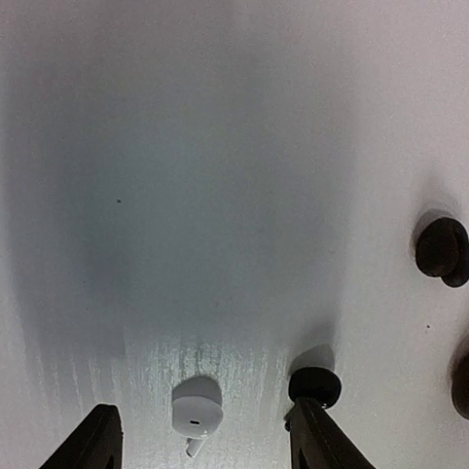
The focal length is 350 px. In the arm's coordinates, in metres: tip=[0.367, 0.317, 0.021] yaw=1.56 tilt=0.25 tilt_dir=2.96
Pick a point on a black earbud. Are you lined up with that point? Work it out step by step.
Black earbud: at (443, 257)
Going straight down, the gripper lands at: (199, 379)
Gap right in the picture ≈ 0.082 m
Gap up in the picture ≈ 0.044 m
Picture right, in the arm's axes = (cos(yaw), sin(yaw)) = (cos(1.56), sin(1.56)) = (0.011, 1.000)
Picture up, in the arm's axes = (-sin(yaw), cos(yaw)) = (-1.000, 0.011)
Move = gap right * picture right + gap up * picture up = 0.082 * (0.011, 1.000) + 0.044 * (-1.000, 0.011) = (-0.043, 0.082) m
Target = tip + move = (0.367, 0.317) + (-0.043, 0.082) = (0.324, 0.399) m
Distance to move = sqrt((-0.043)^2 + 0.082^2) = 0.093 m
Lined up (within 0.02 m)? 0.093 >= 0.02, so no
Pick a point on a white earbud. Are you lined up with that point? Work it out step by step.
White earbud: at (196, 413)
Going straight down, the gripper lands at: (199, 379)
Gap right in the picture ≈ -0.002 m
Gap up in the picture ≈ -0.009 m
Picture right, in the arm's axes = (cos(yaw), sin(yaw)) = (cos(1.56), sin(1.56)) = (0.011, 1.000)
Picture up, in the arm's axes = (-sin(yaw), cos(yaw)) = (-1.000, 0.011)
Move = gap right * picture right + gap up * picture up = -0.002 * (0.011, 1.000) + (-0.009) * (-1.000, 0.011) = (0.009, -0.002) m
Target = tip + move = (0.367, 0.317) + (0.009, -0.002) = (0.376, 0.315) m
Distance to move = sqrt(0.009^2 + (-0.002)^2) = 0.009 m
Lined up (within 0.02 m)? 0.009 < 0.02, so yes
